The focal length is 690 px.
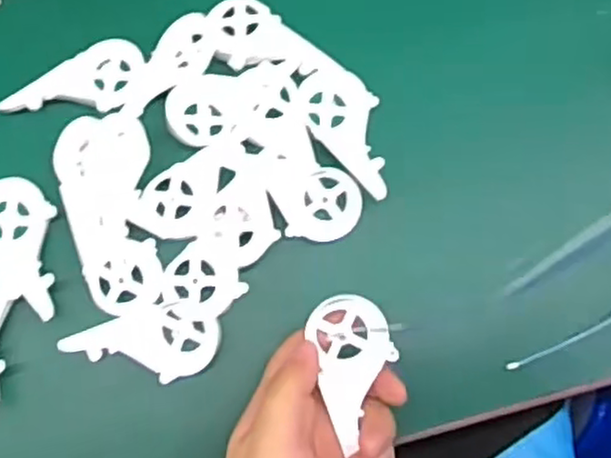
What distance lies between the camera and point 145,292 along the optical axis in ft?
1.354

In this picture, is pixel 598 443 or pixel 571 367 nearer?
pixel 571 367

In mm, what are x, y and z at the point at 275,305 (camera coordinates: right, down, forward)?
(-19, 48, 428)

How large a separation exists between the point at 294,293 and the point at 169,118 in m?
0.139

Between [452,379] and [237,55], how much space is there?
0.815ft

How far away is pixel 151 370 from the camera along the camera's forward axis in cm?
40.4

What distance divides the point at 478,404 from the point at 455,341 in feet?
0.132

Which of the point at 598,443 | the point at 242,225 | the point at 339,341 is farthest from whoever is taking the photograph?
the point at 598,443

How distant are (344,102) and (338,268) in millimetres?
113

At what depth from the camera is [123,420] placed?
1.313 feet

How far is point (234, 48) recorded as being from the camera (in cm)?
45.9

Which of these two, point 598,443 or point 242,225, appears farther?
point 598,443

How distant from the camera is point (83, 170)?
1.411 feet

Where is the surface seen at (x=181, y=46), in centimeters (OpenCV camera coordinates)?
(-8.3, -12.2, 45.7)

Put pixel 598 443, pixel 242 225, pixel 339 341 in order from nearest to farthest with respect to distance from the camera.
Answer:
1. pixel 339 341
2. pixel 242 225
3. pixel 598 443

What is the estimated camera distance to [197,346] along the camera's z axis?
0.410 m

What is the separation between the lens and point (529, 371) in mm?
435

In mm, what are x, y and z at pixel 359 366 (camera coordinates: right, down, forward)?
(29, 76, 387)

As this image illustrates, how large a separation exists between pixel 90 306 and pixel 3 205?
3.59 inches

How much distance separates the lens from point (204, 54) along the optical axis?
0.451 metres

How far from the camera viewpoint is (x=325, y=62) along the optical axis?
464 millimetres

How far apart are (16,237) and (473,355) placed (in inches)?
11.59
